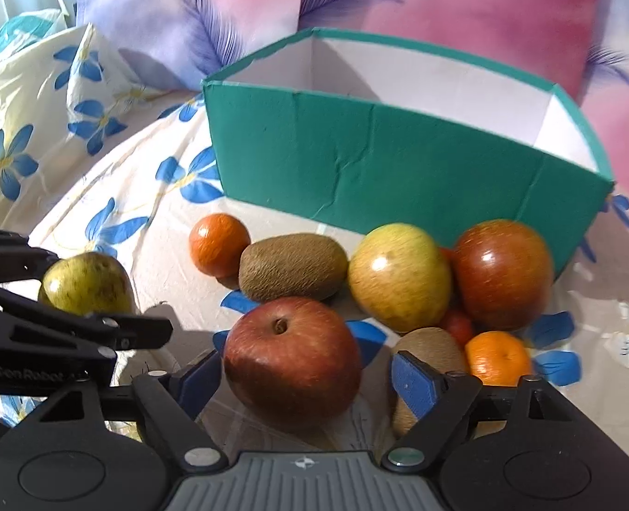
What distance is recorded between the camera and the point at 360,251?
0.20 meters

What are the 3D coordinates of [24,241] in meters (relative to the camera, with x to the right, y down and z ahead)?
(-0.176, -0.012, 0.156)

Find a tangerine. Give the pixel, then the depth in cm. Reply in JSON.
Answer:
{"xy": [219, 243], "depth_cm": 21.1}

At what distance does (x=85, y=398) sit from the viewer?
67mm

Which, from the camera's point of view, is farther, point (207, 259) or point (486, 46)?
point (486, 46)

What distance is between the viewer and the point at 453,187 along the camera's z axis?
0.658ft

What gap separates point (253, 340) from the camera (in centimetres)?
15.2

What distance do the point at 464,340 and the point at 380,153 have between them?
0.403 feet

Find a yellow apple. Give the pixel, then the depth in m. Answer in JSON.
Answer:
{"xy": [400, 276], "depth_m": 0.178}

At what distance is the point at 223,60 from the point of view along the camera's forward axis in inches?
16.70

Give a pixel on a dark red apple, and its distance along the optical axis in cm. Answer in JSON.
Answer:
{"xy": [501, 273], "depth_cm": 16.7}

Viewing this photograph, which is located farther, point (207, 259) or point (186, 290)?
point (186, 290)

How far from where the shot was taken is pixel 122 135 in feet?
1.32

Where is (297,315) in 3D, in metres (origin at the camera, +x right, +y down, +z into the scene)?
(-0.008, 0.028, 0.161)

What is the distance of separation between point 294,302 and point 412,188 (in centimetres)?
10.9

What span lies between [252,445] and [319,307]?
8.5 cm

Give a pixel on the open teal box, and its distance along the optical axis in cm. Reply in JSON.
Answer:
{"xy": [392, 164], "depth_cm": 20.7}

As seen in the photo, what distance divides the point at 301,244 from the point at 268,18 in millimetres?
358

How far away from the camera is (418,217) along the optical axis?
0.750 feet

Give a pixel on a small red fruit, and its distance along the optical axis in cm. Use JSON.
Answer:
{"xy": [458, 324], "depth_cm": 18.8}

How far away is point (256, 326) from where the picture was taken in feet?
0.53

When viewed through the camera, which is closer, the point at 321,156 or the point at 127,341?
the point at 127,341

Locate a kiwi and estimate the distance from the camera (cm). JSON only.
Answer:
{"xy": [293, 265], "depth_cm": 19.9}
